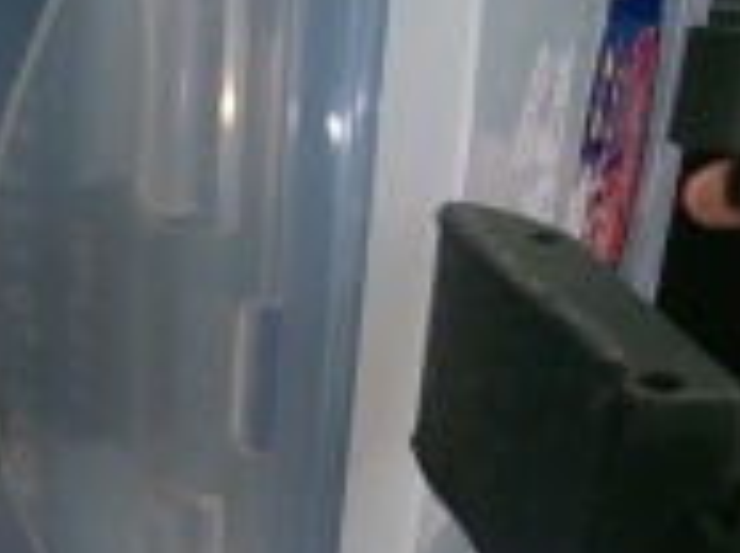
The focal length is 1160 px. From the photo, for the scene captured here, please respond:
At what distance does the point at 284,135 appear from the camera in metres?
0.107

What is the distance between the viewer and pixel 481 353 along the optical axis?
0.104 metres

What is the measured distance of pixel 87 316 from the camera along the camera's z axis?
0.403ft

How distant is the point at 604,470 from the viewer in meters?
0.084

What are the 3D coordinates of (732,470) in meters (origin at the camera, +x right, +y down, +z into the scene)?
(0.024, 0.013, 0.085)

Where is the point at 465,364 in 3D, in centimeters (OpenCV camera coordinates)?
(0.8, 0.8, 10.7)

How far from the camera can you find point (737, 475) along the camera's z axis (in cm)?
8.5

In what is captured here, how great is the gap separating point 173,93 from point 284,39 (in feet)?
0.043

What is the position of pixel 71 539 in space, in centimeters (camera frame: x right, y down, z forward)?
(-3.5, 3.1, 13.3)

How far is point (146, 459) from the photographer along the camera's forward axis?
12.4cm

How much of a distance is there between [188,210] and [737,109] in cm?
15.0

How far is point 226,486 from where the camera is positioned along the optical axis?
4.72 inches

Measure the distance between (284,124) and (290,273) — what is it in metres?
0.014

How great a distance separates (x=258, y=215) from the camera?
110 mm

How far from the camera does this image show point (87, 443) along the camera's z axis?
128mm
